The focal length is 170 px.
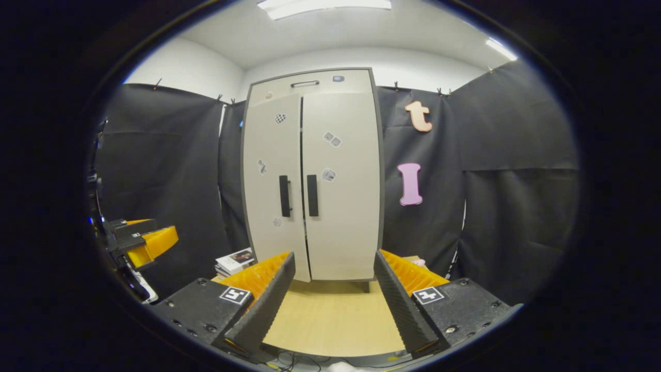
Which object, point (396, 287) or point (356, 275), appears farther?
point (356, 275)

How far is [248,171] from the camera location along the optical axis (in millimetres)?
563

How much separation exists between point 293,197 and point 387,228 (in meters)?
0.817

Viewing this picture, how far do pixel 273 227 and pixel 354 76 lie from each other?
743mm

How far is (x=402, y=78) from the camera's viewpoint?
1.016 metres

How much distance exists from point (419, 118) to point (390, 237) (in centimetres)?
103.0

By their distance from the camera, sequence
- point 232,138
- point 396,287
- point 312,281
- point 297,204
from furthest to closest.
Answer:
point 232,138
point 312,281
point 297,204
point 396,287

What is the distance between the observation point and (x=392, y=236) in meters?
1.100

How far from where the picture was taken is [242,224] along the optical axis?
1165 mm

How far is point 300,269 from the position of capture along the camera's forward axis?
1.828ft

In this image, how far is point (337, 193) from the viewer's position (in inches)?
21.08

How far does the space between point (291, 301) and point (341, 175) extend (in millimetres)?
608

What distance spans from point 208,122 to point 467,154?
2.006 meters

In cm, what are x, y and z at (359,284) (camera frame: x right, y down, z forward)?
(12.5, 50.3, 65.3)

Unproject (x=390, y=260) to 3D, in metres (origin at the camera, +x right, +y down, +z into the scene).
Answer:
(0.049, 0.068, 0.124)

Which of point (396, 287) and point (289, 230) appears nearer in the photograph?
point (396, 287)

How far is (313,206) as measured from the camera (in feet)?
1.744

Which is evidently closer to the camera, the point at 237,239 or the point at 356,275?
the point at 356,275

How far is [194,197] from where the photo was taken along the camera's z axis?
884 millimetres

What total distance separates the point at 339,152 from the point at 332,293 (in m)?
0.657

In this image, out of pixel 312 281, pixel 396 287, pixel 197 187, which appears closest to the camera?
pixel 396 287

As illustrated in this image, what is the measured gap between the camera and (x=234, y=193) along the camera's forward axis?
115.1 cm

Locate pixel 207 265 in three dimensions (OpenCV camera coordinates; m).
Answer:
(-0.971, 0.657, 0.872)
